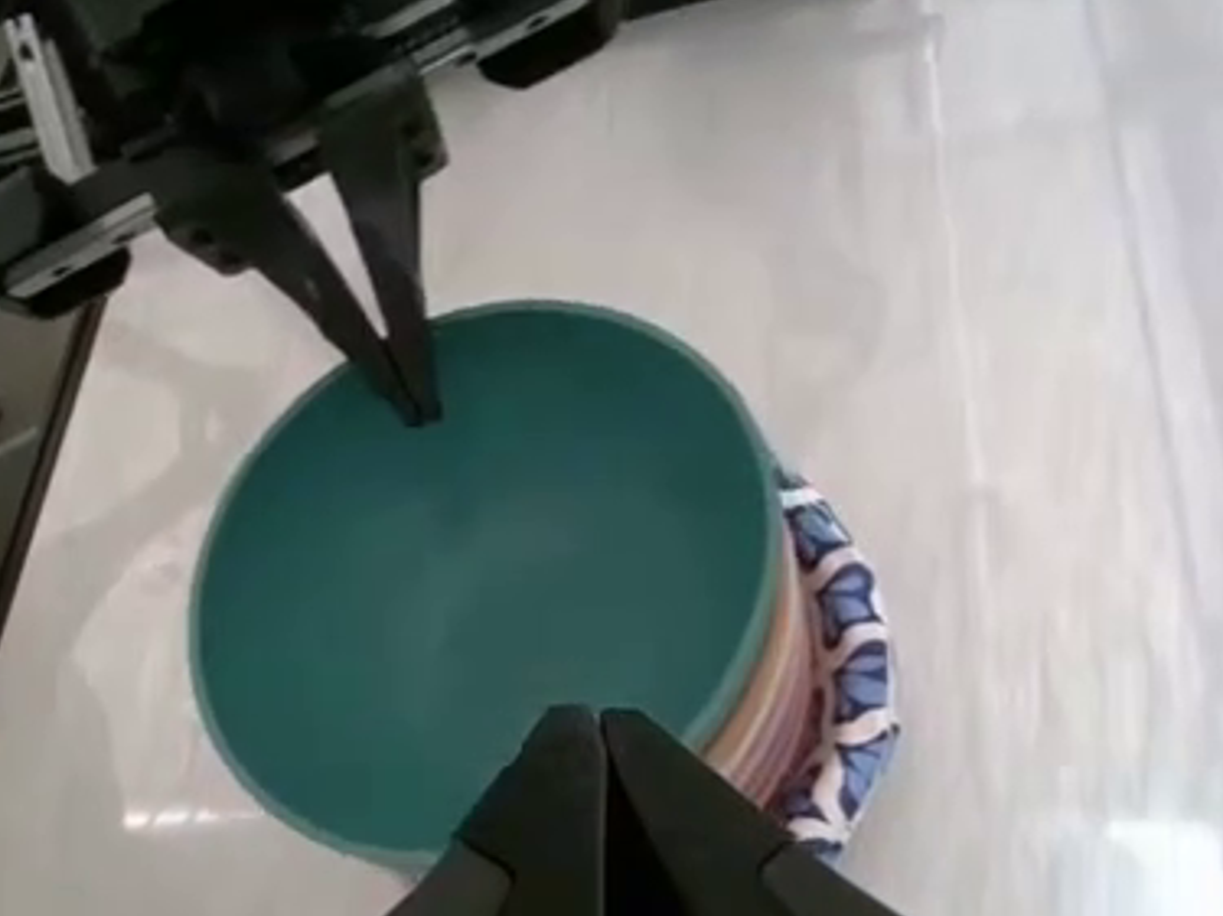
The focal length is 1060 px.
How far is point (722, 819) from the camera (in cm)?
7.8
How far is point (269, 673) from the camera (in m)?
0.282
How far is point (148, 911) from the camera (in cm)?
46.3
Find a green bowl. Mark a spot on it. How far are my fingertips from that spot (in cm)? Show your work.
Where the fingertips would meet: at (575, 756), depth ≈ 10.9 cm
Green bowl: at (494, 565), depth ≈ 30.6 cm
Forward = object depth - fingertip depth = 30.6 - 10.9 = 19.7 cm
Right of the fingertips ≈ -0.5 cm
Down from the fingertips ≈ -2.2 cm
Total distance = √(forward² + right² + down²) = √(19.7² + (-0.5)² + (-2.2)²) = 19.8 cm
